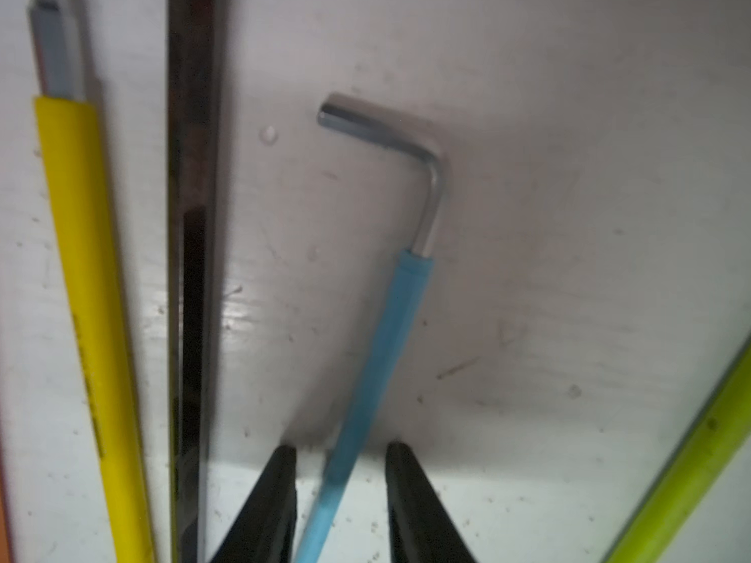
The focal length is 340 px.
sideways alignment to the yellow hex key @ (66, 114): 4.7 centimeters left
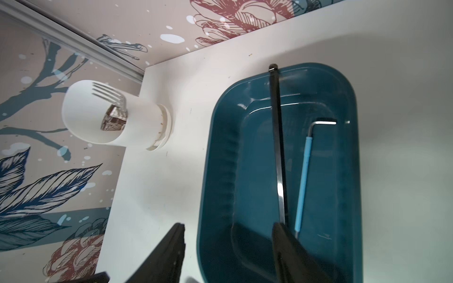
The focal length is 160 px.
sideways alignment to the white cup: 17.6 centimeters left
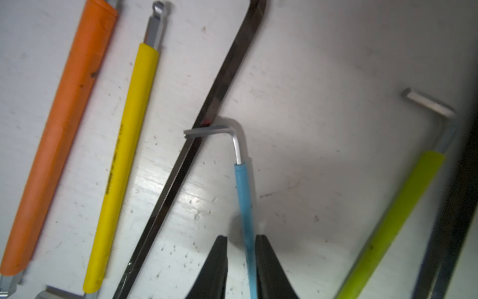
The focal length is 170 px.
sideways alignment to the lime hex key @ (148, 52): 4.4 centimeters left
